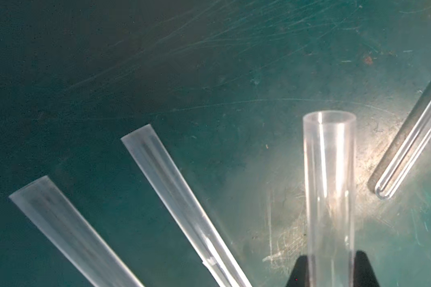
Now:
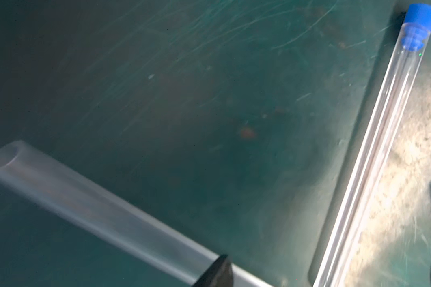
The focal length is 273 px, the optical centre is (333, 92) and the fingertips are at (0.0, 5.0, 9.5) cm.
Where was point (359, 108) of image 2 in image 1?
out of view
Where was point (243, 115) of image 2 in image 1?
[370, 47]
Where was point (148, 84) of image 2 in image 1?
out of view
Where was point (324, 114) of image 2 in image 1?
[416, 67]
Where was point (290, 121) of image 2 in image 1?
[395, 63]
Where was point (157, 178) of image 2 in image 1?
[303, 65]
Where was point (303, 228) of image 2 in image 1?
[378, 139]
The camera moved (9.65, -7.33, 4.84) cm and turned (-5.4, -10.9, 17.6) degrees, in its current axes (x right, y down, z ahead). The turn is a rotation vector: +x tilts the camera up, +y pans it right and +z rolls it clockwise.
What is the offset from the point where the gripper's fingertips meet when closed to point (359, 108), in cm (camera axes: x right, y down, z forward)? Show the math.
In image 1: out of view, so can't triangulate
Depth by eye ≈ 15.1 cm
Right of the camera = (x − centre x) × depth ÷ focal length = (359 − 333) × 15.1 ÷ 273 = 1.4 cm
Down from the camera = (y − centre y) × depth ÷ focal length = (108 − 92) × 15.1 ÷ 273 = 0.9 cm
From the fingertips = (right, down, depth) − fingertips = (1.4, 0.9, 15.1) − (0.0, 5.0, 9.5) = (1.4, -4.1, 5.6) cm
Between the fingers? no
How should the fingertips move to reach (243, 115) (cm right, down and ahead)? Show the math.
In image 1: (370, 47)
Lens distortion: small
With the camera's turn undone = (370, 47) rotated by (5.4, 10.9, -17.6) degrees = (405, 0)
Disparity in x = 405 − 243 = 162 px
Pixels from centre = 405 − 333 = 72 px
Depth = (focal length × move right − pixels from centre × move ahead) ÷ disparity = (273 × 9.65 − 72 × 4.84) ÷ 162 = (2634.45 − 348.48) ÷ 162 = 2285.97 ÷ 162 = 14.1 cm
Right of the camera = (x − centre x) × depth ÷ focal length = (243 − 333) × 14.1 ÷ 273 = -4.6 cm
Down from the camera = (y − centre y) × depth ÷ focal length = (115 − 92) × 14.1 ÷ 273 = 1.2 cm
From the fingertips = (right, down, depth) − fingertips = (-4.6, 1.2, 14.1) − (0.0, 5.0, 9.5) = (-4.6, -3.8, 4.6) cm
Between the fingers? no
